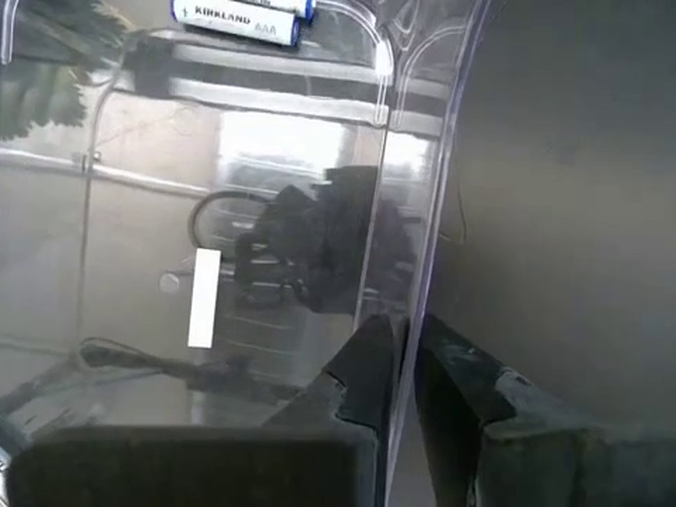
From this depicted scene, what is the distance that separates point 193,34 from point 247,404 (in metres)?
0.142

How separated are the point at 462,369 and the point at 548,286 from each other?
120mm

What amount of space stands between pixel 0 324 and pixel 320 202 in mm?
137

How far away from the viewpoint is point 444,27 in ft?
0.550

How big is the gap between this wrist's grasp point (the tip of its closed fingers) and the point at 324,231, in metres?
0.074

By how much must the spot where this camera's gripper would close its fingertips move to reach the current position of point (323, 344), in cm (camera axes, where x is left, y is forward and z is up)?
(2.0, 7.2, -1.7)

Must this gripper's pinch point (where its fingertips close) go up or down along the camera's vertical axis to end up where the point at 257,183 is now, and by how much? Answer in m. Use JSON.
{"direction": "up", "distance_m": 0.045}

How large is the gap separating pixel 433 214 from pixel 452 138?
1.17 inches

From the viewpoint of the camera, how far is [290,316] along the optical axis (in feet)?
0.588

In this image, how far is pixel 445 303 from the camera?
0.180m

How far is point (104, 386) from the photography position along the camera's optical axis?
0.185 meters

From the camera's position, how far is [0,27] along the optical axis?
170 mm

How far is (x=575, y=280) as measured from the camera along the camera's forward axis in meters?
0.177

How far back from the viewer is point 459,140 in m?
0.173

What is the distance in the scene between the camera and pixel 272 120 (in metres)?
0.170

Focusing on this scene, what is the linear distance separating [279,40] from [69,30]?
0.078 metres

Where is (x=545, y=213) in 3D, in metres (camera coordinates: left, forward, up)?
(-0.081, 0.174, 0.016)

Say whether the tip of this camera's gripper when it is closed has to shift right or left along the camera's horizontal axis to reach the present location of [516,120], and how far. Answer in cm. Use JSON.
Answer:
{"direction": "right", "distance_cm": 5.4}

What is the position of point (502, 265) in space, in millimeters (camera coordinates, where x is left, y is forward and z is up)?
(-65, 177, -5)

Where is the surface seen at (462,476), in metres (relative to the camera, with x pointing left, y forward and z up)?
(-0.021, 0.074, -0.037)

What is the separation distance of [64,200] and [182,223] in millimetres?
46

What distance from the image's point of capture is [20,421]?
19.0cm
